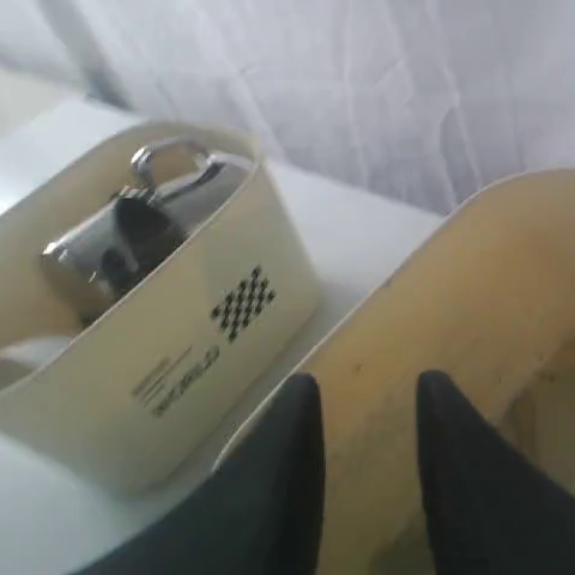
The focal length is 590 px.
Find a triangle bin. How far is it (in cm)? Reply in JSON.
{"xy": [548, 274], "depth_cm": 34.3}
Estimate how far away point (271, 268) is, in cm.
40.9
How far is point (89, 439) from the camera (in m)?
0.338
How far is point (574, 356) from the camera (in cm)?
38.1
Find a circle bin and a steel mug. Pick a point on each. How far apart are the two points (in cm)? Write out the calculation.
Circle bin: pixel (153, 347), depth ≈ 34.5 cm
Steel mug: pixel (141, 227), depth ≈ 39.7 cm
Offset in the image plane ≈ 7.8 cm
Depth offset = 39.7 - 34.5 = 5.2 cm
Total distance = sqrt(offset in the image plane^2 + depth offset^2) = sqrt(7.8^2 + 5.2^2) = 9.4 cm
